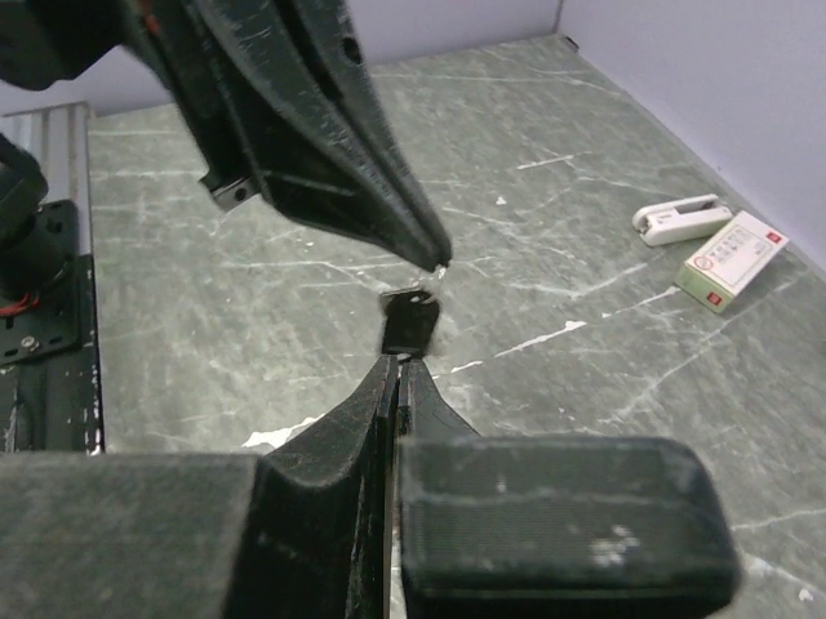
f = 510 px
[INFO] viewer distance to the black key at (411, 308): 205 millimetres.
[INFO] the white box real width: 56 millimetres.
